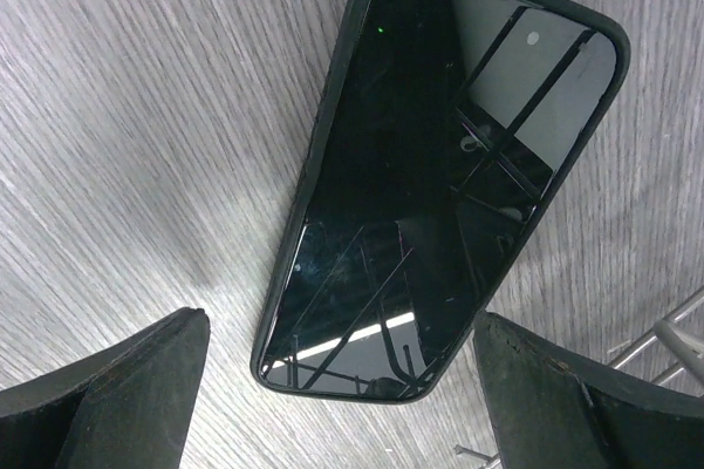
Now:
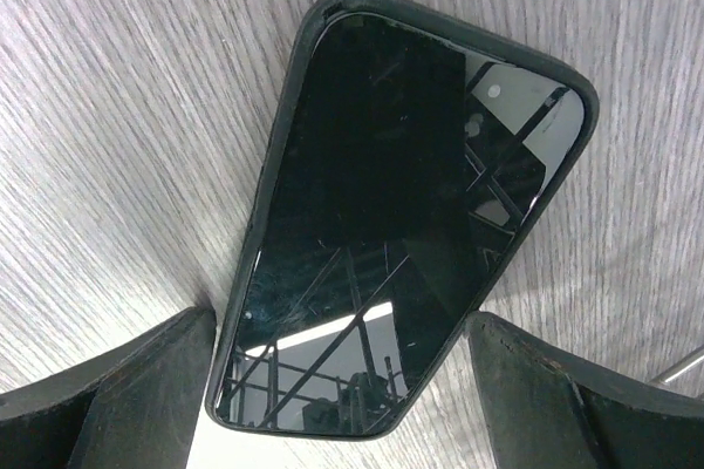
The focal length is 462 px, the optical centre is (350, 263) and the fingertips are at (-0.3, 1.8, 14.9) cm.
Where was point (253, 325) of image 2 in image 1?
[302, 278]
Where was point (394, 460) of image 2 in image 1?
[426, 428]
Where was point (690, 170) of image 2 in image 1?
out of view
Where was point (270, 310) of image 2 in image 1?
[318, 262]
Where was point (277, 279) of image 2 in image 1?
[325, 230]
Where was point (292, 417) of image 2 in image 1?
[326, 384]
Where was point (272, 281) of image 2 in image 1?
[321, 232]
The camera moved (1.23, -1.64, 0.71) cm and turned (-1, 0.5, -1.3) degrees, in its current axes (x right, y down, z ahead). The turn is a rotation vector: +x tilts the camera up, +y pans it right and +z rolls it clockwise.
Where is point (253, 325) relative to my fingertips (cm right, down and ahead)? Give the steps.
Match in image 1: (302, 278)
Lens distortion: small
Without the rotation = (302, 278) rotated by (1, -0.5, 1.3) degrees = (298, 269)
Parallax in y = 269 - 325 = -56 px
Pixels from centre = 269 - 263 = 6 px
Depth = (focal length × move down - pixels from centre × move ahead) / parallax = (462 × (-1.64) - 6 × 0.71) / (-56) = (-757.68 - 4.26) / (-56) = -761.94 / (-56) = 13.6 cm
Right of the camera = (x - centre x) × depth / focal length = (253 - 350) × 13.6 / 462 = -2.9 cm
Down from the camera = (y - centre y) × depth / focal length = (325 - 263) × 13.6 / 462 = 1.8 cm
From the fingertips = (right, down, depth) - fingertips = (-2.9, 1.8, 13.6) - (-0.3, 1.8, 14.9) = (-2.6, 0.0, -1.3) cm
Would closing now pinch that exact spot? maybe
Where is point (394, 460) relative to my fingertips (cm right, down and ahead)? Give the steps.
Match in image 1: (426, 428)
Lens distortion: small
Without the rotation = (426, 428) rotated by (1, -0.5, 1.3) degrees = (418, 420)
Parallax in y = 420 - 460 = -40 px
Pixels from centre = 420 - 263 = 157 px
Depth = (focal length × move down - pixels from centre × move ahead) / parallax = (462 × (-1.64) - 157 × 0.71) / (-40) = (-757.68 - 111.47) / (-40) = -869.15 / (-40) = 21.7 cm
Right of the camera = (x - centre x) × depth / focal length = (394 - 350) × 21.7 / 462 = 2.1 cm
Down from the camera = (y - centre y) × depth / focal length = (460 - 263) × 21.7 / 462 = 9.3 cm
From the fingertips = (right, down, depth) - fingertips = (2.1, 9.3, 21.7) - (-0.3, 1.8, 14.9) = (2.4, 7.5, 6.8) cm
Would closing now pinch that exact spot? no
